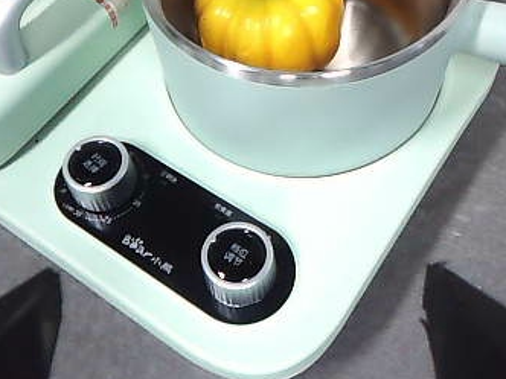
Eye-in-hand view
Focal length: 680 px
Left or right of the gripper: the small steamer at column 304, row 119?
Right
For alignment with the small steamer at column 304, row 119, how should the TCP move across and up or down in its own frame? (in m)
Right by 0.028 m; down by 0.035 m
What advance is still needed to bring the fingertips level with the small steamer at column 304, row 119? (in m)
0.180 m
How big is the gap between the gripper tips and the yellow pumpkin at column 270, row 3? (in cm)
24.2 cm
